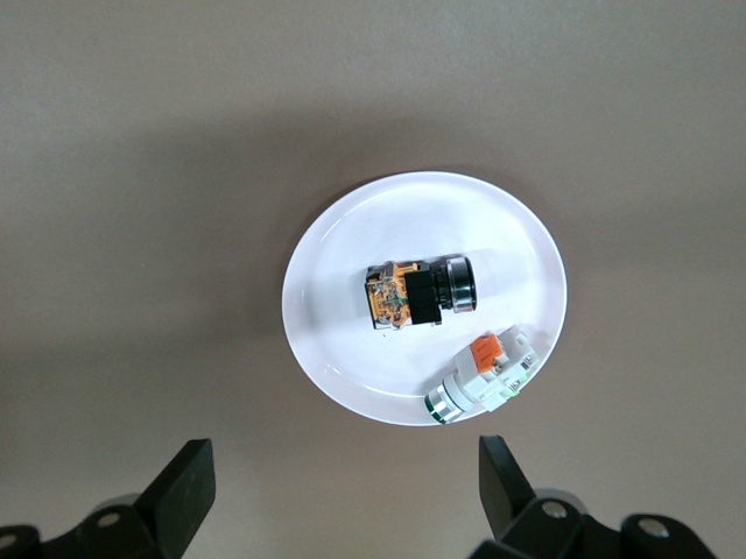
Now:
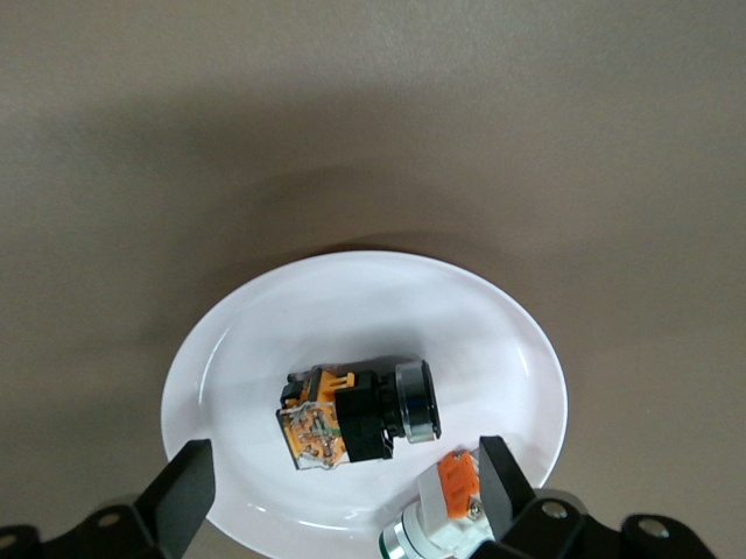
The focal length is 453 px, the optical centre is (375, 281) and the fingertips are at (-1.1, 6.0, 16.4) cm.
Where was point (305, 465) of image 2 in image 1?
[380, 326]
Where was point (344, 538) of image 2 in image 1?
[398, 402]
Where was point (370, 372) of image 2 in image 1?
[428, 264]
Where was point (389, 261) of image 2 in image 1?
[446, 182]
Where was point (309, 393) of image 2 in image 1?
[386, 275]
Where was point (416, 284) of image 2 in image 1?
[465, 202]
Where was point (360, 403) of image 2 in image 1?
[423, 280]
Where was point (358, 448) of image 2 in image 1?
[419, 312]
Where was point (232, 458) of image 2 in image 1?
[321, 332]
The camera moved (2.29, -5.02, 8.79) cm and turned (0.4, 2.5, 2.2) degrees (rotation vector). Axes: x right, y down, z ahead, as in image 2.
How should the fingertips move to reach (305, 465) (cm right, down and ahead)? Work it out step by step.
Same point in image 1: (380, 326)
Lens distortion: small
Corrected for the turn = (380, 326) rotated by (-0.4, -2.5, -2.2) degrees = (362, 329)
Shift in y = 329 - 465 = -136 px
Pixels from centre = 329 - 281 = 48 px
Depth = (focal length × move down - pixels from centre × move ahead) / shift = (453 × (-5.02) - 48 × 8.79) / (-136) = (-2274.06 - 421.92) / (-136) = -2695.98 / (-136) = 19.8 cm
Right of the camera = (x - centre x) × depth / focal length = (305 - 375) × 19.8 / 453 = -3.1 cm
Down from the camera = (y - centre y) × depth / focal length = (465 - 281) × 19.8 / 453 = 8.0 cm
From the fingertips = (right, down, depth) - fingertips = (-3.1, 8.0, 19.8) - (-1.1, 6.0, 16.4) = (-2.0, 2.0, 3.4) cm
If I closed now, would that point be between the fingertips? no
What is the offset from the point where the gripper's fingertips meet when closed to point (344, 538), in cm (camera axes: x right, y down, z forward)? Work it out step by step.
Same point in image 1: (398, 402)
Lens distortion: small
Corrected for the turn = (398, 402) rotated by (-0.4, -2.5, -2.2) degrees = (383, 405)
Shift in y = 405 - 538 = -133 px
Pixels from centre = 405 - 281 = 124 px
Depth = (focal length × move down - pixels from centre × move ahead) / shift = (453 × (-5.02) - 124 × 8.79) / (-133) = (-2274.06 - 1089.96) / (-133) = -3364.02 / (-133) = 25.3 cm
Right of the camera ≈ -1.8 cm
Down from the camera ≈ 14.6 cm
From the fingertips = (right, down, depth) - fingertips = (-1.8, 14.6, 25.3) - (-1.1, 6.0, 16.4) = (-0.7, 8.6, 8.9) cm
If I closed now, would that point be between the fingertips? no
